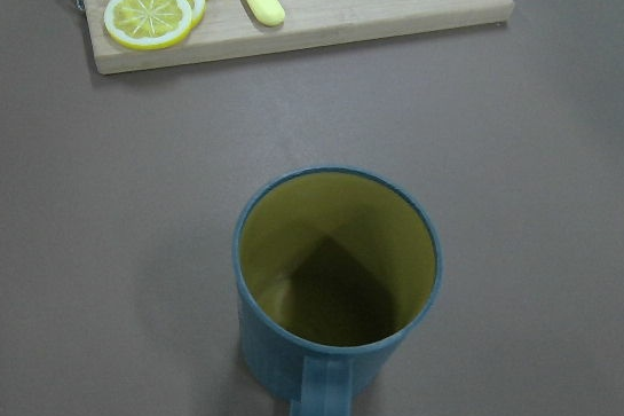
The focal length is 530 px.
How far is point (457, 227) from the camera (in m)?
0.335
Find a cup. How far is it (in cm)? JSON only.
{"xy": [339, 259], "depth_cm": 28.0}
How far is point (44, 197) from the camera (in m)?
0.314
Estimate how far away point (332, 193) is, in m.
0.236
